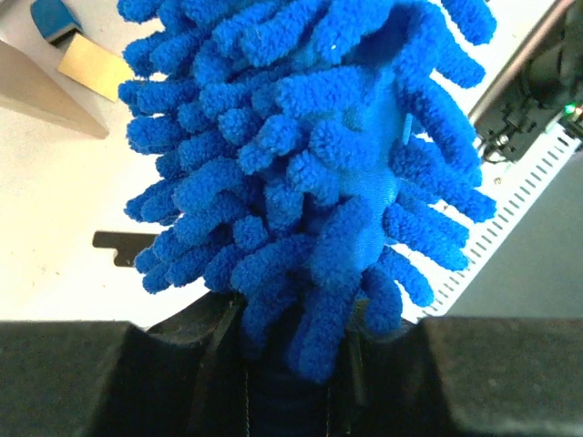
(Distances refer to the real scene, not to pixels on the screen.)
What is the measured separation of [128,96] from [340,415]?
0.323 ft

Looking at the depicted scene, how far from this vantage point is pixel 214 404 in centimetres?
6.5

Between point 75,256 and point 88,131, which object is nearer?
point 88,131

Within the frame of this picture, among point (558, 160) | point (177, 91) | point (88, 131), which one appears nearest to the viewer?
point (177, 91)

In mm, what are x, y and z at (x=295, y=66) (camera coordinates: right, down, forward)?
(1, -33, 77)

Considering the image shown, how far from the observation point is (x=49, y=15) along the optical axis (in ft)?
1.389

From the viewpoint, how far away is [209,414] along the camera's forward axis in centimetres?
6.4

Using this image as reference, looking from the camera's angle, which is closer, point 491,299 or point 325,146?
point 325,146

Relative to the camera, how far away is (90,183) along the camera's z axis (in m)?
0.452

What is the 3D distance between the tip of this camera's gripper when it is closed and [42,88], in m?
0.385

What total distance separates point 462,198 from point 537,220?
1.507ft

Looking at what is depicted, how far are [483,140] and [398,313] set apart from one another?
0.436m

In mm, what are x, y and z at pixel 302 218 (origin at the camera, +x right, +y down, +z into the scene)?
(3, 0, 86)

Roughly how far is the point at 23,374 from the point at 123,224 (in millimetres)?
465

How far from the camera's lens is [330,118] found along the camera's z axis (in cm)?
7.6

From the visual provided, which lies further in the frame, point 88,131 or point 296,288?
point 88,131

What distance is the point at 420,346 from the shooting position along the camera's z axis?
4.0 cm

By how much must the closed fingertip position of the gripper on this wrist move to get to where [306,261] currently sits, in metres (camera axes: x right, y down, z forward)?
(0.005, -0.008, -0.066)

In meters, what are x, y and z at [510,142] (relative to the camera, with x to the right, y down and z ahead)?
(0.269, -0.093, 0.435)

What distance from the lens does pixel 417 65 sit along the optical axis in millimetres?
72

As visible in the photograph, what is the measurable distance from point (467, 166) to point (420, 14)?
0.033m

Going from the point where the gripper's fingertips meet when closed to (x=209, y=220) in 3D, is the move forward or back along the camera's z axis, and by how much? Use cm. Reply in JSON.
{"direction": "back", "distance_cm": 6.1}

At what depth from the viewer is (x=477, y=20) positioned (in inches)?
2.90

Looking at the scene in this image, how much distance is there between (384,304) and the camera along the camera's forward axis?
0.080 metres

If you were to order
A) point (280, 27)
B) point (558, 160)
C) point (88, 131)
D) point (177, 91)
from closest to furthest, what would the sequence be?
point (280, 27), point (177, 91), point (88, 131), point (558, 160)

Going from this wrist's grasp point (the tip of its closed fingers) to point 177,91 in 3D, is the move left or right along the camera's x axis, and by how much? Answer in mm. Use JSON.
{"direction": "left", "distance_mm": 28}

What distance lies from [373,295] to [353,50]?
54 mm
